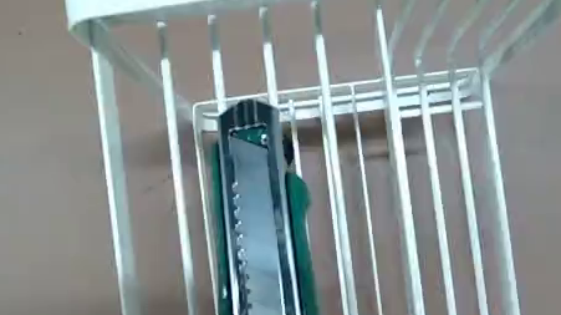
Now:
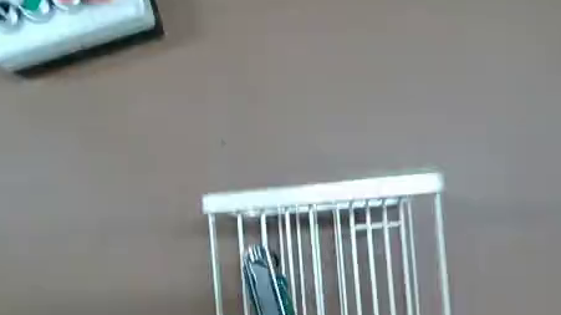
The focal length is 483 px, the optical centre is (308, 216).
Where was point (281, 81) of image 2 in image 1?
out of view
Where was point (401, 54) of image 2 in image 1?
out of view
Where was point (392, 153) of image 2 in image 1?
[445, 20]
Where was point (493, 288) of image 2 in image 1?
out of view
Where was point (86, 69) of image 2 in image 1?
out of view
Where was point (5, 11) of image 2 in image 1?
out of view
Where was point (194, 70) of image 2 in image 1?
out of view
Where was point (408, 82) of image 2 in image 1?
out of view
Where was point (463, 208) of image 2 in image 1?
out of view
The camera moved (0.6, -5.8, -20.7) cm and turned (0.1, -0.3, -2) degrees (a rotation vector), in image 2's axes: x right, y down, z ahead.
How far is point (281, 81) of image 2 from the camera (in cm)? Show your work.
Same point in image 1: out of view, so can't triangulate
Estimated depth ≈ 53.1 cm
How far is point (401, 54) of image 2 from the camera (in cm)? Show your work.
Same point in image 1: out of view, so can't triangulate
Estimated depth ≈ 52.7 cm
